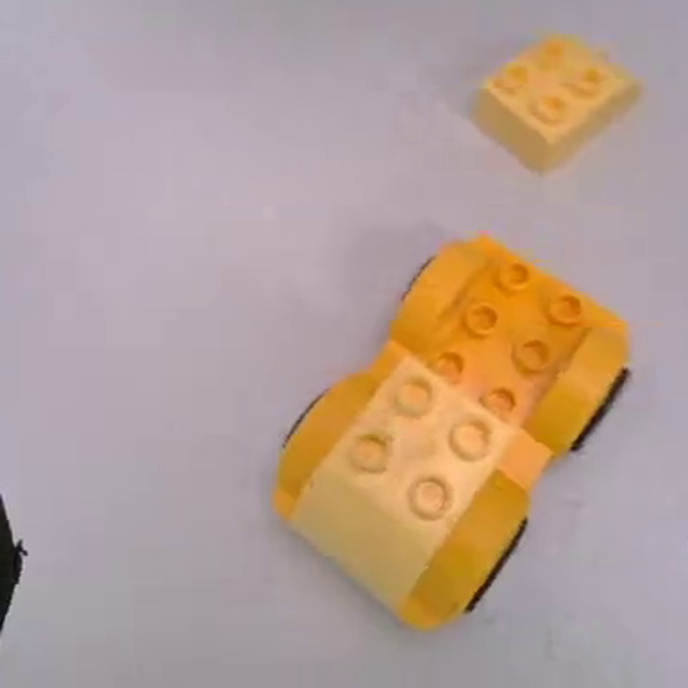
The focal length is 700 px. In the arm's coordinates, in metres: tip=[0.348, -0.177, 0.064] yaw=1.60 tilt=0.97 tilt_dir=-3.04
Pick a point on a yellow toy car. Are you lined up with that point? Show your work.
Yellow toy car: pixel (413, 440)
Spot straight below the gripper: (384, 572)
Offset right in the image ≈ 0.008 m
Offset up in the image ≈ 0.028 m
Image right, in the arm's axes = (cos(yaw), sin(yaw)) = (cos(1.60), sin(1.60)) = (-0.029, 1.000)
Image up, in the arm's axes = (-sin(yaw), cos(yaw)) = (-1.000, -0.029)
Move = offset right * image right + offset up * image up = 0.008 * (-0.029, 1.000) + 0.028 * (-1.000, -0.029) = (-0.028, 0.007) m
Goal = tip + move = (0.348, -0.177) + (-0.028, 0.007) = (0.320, -0.170) m
Distance to move = sqrt((-0.028)^2 + 0.007^2) = 0.029 m
Lined up (within 0.02 m)? 0.029 >= 0.02, so no
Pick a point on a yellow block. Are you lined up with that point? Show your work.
Yellow block: pixel (556, 104)
Spot straight below the gripper: (384, 572)
Offset right in the image ≈ 0.057 m
Offset up in the image ≈ 0.136 m
Image right, in the arm's axes = (cos(yaw), sin(yaw)) = (cos(1.60), sin(1.60)) = (-0.029, 1.000)
Image up, in the arm's axes = (-sin(yaw), cos(yaw)) = (-1.000, -0.029)
Move = offset right * image right + offset up * image up = 0.057 * (-0.029, 1.000) + 0.136 * (-1.000, -0.029) = (-0.138, 0.053) m
Goal = tip + move = (0.348, -0.177) + (-0.138, 0.053) = (0.210, -0.124) m
Distance to move = sqrt((-0.138)^2 + 0.053^2) = 0.148 m
Lined up (within 0.02 m)? 0.148 >= 0.02, so no
